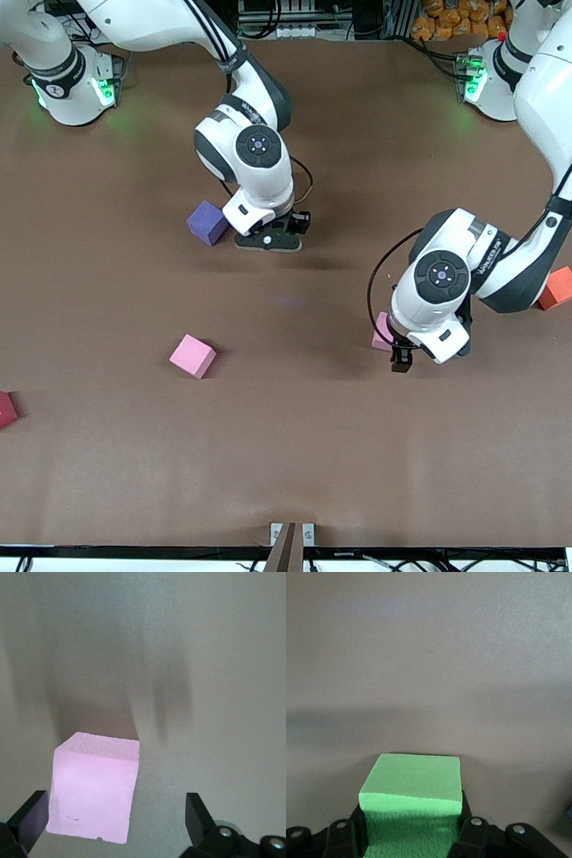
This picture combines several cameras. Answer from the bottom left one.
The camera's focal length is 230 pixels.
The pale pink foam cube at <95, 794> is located 0.7 inches from the end effector's fingertips.
